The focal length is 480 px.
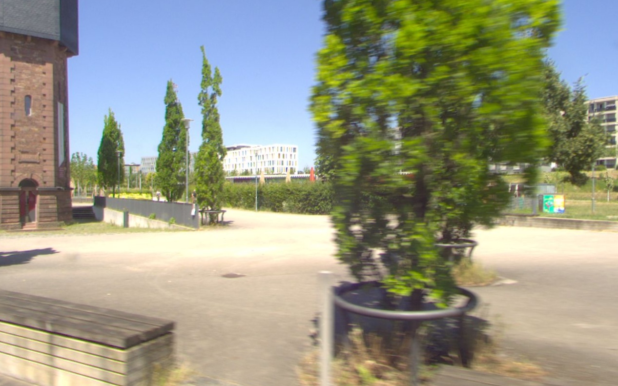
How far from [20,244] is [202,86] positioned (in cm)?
927

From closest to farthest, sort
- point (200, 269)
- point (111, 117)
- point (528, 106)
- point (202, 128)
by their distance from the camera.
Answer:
1. point (528, 106)
2. point (200, 269)
3. point (202, 128)
4. point (111, 117)

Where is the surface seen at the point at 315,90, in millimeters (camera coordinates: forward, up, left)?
(3685, 759, -52)

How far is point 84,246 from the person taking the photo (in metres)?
13.5

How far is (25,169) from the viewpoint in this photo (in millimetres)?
31524

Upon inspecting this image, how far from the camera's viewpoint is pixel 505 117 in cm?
284

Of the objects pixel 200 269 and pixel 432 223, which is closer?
pixel 432 223

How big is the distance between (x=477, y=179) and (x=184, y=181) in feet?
75.8

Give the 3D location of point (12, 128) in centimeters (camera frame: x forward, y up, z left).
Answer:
(3108, 402, 1914)

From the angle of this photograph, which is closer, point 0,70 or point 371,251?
point 371,251

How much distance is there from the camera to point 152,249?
13.1 meters

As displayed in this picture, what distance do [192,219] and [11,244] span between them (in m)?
6.40

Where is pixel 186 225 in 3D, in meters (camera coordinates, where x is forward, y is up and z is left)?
(19.29, -1.25, 4.89)

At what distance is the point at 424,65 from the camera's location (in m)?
3.17

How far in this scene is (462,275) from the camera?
8.00m

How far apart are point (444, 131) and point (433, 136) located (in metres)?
0.26

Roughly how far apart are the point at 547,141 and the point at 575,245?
1083cm

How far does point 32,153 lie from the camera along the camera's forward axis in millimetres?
31809

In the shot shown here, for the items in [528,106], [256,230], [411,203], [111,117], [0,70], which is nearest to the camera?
[528,106]

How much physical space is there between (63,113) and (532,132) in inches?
1443

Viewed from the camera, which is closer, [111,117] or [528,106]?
[528,106]

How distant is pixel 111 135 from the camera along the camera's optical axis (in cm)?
4361

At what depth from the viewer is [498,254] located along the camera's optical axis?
1151 centimetres
